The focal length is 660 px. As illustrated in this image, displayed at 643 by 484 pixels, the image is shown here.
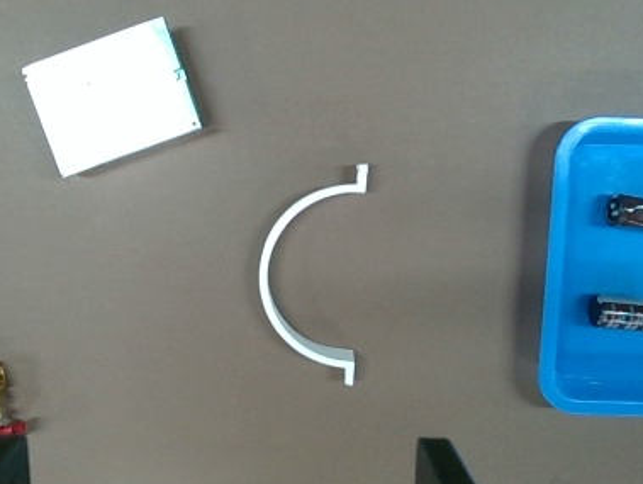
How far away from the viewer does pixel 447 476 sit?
133 millimetres

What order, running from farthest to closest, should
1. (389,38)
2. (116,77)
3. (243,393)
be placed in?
(243,393) > (389,38) > (116,77)

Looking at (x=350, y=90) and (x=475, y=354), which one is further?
(x=475, y=354)

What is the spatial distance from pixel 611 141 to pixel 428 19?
7.65 inches

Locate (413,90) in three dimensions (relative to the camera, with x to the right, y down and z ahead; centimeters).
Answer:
(8.1, -13.5, 59.3)

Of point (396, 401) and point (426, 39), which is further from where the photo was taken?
point (396, 401)

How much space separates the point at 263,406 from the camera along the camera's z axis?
0.631 m

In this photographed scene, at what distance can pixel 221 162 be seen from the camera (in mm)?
593

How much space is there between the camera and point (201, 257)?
605 millimetres

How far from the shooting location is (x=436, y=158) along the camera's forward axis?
0.603m

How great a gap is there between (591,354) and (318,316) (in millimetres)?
257

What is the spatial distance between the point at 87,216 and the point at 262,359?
0.211 metres

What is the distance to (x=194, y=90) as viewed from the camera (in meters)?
0.582

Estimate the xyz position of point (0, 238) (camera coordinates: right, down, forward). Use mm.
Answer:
(-301, -3, 592)

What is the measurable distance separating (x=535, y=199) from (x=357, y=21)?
0.227 m

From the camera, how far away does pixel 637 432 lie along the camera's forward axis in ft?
2.143

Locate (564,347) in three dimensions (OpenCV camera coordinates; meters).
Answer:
(0.224, 0.097, 0.634)

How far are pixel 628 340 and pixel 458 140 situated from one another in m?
0.246

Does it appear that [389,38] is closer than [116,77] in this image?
No

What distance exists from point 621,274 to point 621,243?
0.093 feet

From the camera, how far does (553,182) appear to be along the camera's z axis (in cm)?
58.2

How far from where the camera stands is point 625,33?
59.5cm

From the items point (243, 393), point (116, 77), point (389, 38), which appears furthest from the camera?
point (243, 393)
